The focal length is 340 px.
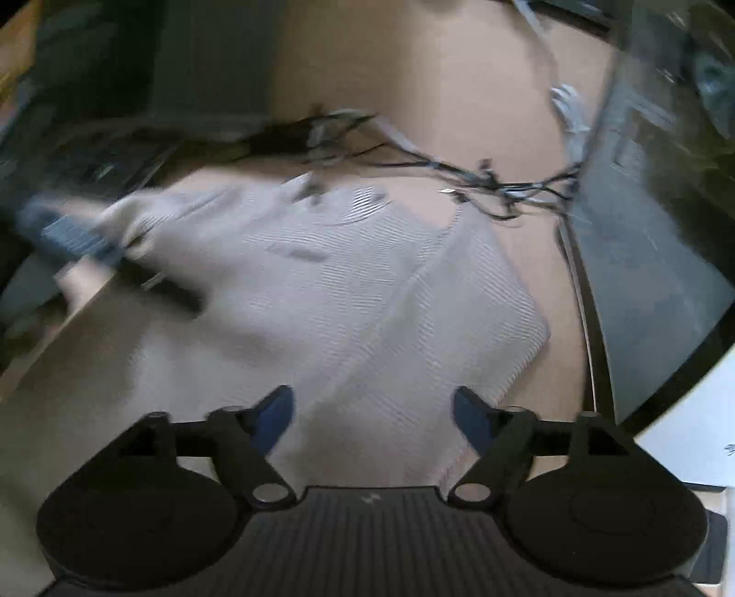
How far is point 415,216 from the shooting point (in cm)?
34.9

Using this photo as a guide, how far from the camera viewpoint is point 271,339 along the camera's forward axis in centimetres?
24.6

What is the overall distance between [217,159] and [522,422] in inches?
21.36

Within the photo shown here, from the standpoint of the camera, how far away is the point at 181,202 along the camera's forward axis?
0.968 ft

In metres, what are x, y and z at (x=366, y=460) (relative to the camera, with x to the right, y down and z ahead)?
(-0.005, 0.090, 0.200)

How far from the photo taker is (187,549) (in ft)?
0.13

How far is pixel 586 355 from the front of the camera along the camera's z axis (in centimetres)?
29.2

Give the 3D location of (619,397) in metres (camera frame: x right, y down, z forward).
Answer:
(0.178, 0.060, 0.200)

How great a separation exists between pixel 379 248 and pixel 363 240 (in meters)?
0.02

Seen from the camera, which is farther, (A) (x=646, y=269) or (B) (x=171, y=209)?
(B) (x=171, y=209)

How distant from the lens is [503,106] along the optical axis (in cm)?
37.2

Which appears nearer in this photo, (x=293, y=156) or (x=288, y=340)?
(x=288, y=340)

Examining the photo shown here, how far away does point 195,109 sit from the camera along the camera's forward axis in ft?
0.94

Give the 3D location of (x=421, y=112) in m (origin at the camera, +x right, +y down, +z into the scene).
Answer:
(0.064, -0.282, 0.415)

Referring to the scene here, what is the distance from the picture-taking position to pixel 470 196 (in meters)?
0.45

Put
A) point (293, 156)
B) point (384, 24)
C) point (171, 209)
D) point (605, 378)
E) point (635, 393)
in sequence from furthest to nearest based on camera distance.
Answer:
point (293, 156), point (384, 24), point (171, 209), point (605, 378), point (635, 393)

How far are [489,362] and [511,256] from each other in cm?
18.6

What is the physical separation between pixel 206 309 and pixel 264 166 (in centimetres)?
29.4

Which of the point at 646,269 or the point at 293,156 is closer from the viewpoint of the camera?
the point at 646,269

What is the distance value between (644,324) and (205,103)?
44.8cm

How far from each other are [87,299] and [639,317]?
475mm

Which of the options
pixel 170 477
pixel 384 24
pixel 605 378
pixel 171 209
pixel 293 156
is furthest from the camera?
pixel 293 156

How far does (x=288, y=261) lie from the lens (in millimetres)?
296
